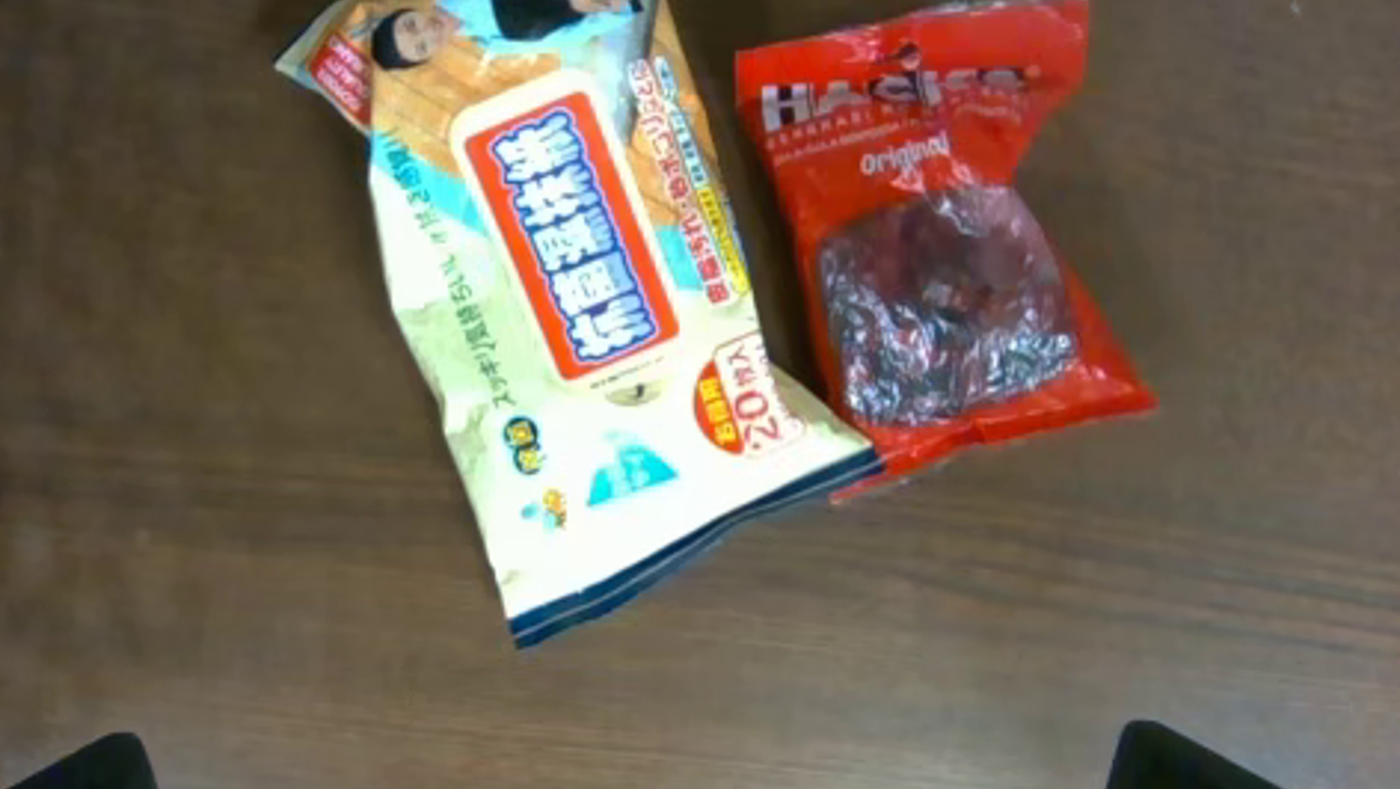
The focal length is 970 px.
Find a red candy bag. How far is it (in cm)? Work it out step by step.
Position in the image: (897, 108)
Edge pixels: (905, 18), (1000, 437)
Span in the image = √((1000 − 905)² + (437 − 18)²) = 430 px
Actual span ≈ 14.3 cm
Depth = focal length × actual span ÷ span in the image = 970 × 14.3 ÷ 430 = 32.3 cm
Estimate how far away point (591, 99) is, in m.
0.303
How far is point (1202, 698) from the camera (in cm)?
36.5
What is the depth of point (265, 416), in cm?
33.6
